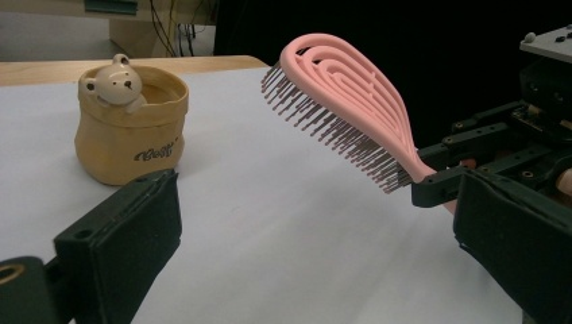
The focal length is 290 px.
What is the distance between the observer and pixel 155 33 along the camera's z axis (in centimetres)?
150.5

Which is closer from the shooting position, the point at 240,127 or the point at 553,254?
the point at 553,254

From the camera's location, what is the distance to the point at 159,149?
0.787ft

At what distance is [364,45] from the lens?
1185mm

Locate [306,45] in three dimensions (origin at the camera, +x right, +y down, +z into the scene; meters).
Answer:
(0.012, -0.068, 0.170)

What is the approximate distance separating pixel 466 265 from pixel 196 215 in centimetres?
28.2

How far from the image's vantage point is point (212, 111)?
1.265ft

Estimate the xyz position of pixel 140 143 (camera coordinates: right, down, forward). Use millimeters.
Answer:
(-112, -14, 225)

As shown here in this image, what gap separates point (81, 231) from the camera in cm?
5.8

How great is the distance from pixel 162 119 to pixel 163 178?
0.160 meters

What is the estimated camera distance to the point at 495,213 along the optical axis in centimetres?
7.5

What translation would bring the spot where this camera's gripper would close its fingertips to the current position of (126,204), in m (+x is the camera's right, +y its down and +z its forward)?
(-0.047, 0.003, -0.045)

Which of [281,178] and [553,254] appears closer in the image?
[553,254]

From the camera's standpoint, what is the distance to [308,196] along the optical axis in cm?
31.4

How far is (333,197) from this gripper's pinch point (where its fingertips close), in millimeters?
221

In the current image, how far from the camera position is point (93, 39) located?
5.610 feet

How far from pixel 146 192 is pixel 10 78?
1.280 ft

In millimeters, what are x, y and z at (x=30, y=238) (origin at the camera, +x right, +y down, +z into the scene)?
(-167, 50, 189)

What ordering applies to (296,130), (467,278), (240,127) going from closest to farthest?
1. (467,278)
2. (240,127)
3. (296,130)

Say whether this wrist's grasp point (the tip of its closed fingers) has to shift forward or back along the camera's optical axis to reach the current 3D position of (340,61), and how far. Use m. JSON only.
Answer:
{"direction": "forward", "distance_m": 0.066}

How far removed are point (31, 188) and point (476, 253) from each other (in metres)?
0.278

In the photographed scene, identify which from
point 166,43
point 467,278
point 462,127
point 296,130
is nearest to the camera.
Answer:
point 462,127

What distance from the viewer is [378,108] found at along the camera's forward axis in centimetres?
17.9

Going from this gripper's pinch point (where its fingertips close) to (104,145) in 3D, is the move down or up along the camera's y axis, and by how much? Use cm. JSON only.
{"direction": "up", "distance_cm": 2.0}

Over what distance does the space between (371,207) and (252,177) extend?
14.1 centimetres

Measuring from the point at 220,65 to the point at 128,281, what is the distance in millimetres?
549

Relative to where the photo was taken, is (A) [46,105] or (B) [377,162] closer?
(B) [377,162]
